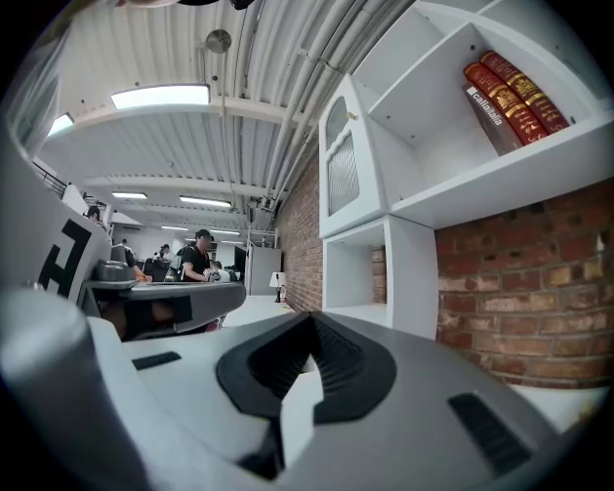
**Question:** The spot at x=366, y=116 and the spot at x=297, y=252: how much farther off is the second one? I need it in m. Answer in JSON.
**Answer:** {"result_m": 1.58}

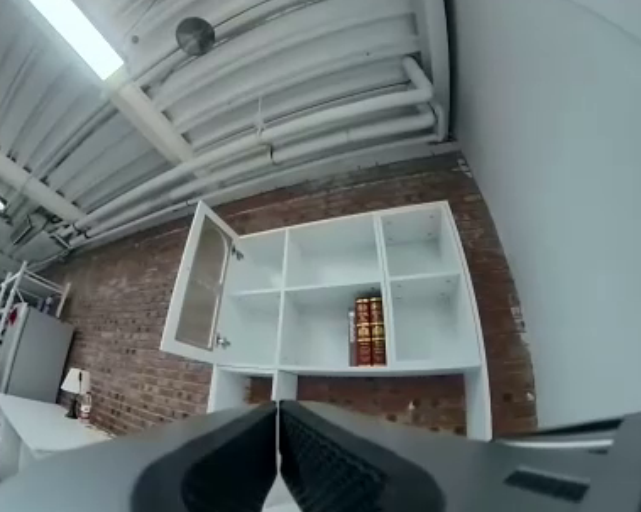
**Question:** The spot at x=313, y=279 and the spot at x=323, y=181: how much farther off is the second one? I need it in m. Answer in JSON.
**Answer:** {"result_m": 0.44}

